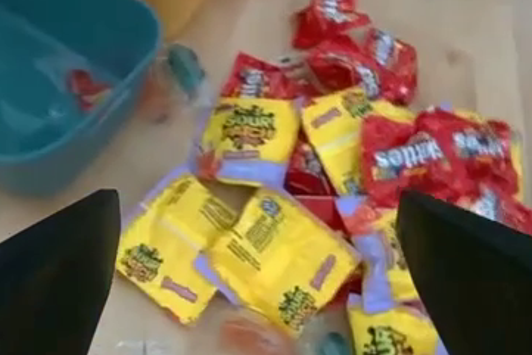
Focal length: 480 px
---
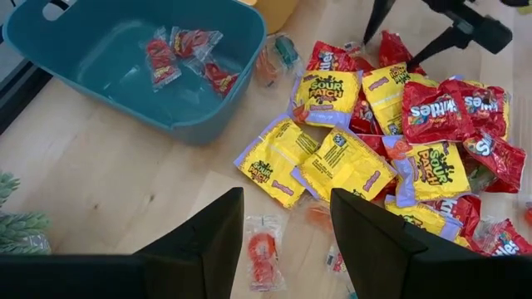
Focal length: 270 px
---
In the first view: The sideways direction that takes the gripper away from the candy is right.
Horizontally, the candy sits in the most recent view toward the right.
